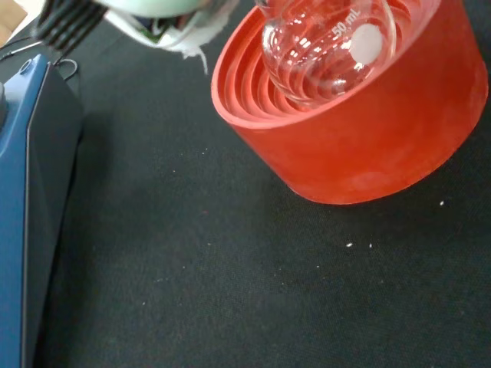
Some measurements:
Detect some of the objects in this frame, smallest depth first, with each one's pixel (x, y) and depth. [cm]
- clear glass flask: [315, 52]; 16.3 cm
- blue lab device: [41, 116]; 32.0 cm

